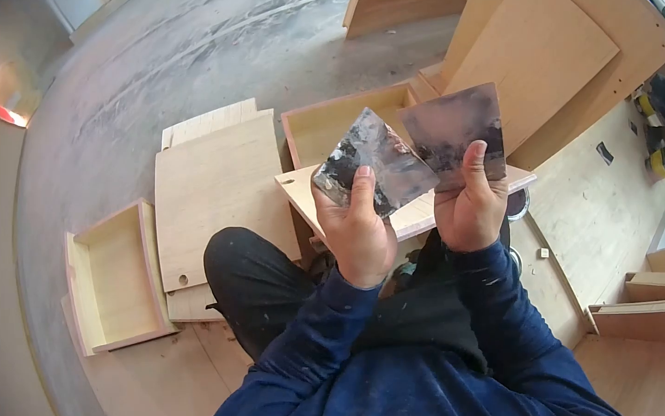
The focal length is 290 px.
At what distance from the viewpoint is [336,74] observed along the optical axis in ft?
3.424

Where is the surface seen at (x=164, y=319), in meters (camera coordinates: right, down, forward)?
(-0.508, 0.319, 0.694)

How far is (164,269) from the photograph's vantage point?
0.751 metres

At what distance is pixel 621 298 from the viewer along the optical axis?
66.5 centimetres

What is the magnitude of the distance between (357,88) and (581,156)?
0.989 m

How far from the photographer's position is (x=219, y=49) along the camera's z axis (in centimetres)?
107.9

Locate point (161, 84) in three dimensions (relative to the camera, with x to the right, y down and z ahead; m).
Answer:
(-0.793, -0.550, 1.037)

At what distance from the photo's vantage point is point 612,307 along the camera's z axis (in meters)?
0.524

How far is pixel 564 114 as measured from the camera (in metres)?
0.524

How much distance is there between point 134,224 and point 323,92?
806 millimetres

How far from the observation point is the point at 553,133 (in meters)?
0.582

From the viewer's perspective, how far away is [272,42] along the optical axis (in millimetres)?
1070

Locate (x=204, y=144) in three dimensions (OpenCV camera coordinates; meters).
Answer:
(-0.417, -0.201, 0.839)

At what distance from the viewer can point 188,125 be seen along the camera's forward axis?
87.2cm

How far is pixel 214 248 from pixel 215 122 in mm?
542
